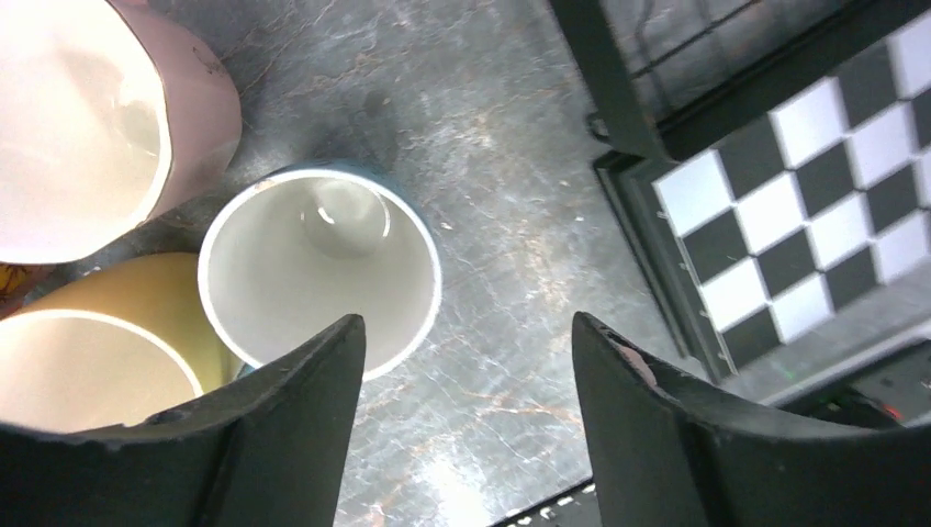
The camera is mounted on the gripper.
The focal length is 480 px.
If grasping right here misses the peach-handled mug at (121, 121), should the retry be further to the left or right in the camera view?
left
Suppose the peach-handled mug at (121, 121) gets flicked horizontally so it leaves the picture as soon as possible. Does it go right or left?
left
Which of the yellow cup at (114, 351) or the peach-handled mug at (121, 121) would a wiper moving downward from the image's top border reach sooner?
the peach-handled mug
